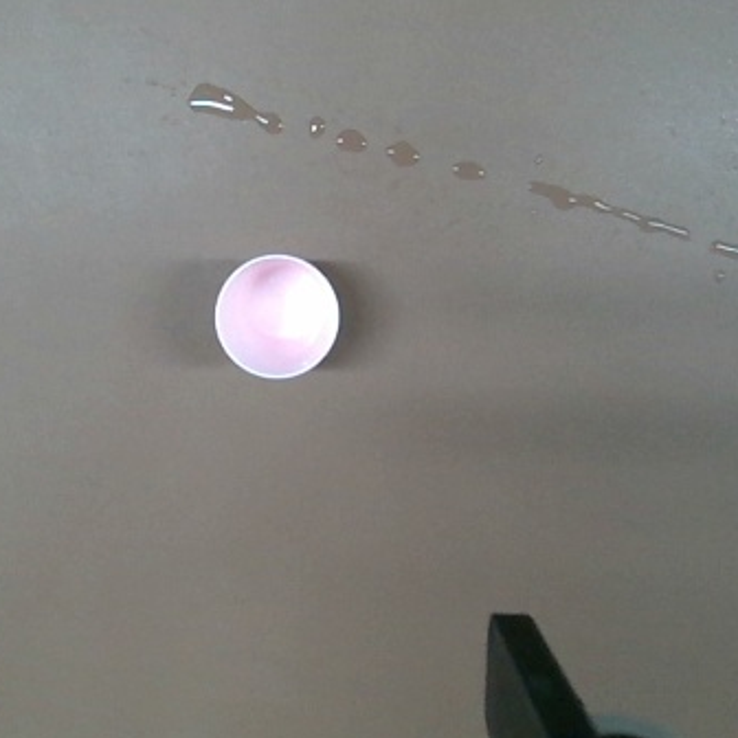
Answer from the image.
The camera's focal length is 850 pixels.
Prompt: Forward distance along the tool axis, fingertips to the pink cup at (280, 315)?
(A) 17.6 in
(B) 8.2 in
Response: (A)

Prompt: What's the planar correction from the current tool axis to the pink cup at (280, 315)?
(A) right by 0.0 in and down by 1.6 in
(B) right by 0.0 in and up by 1.6 in
Response: (B)

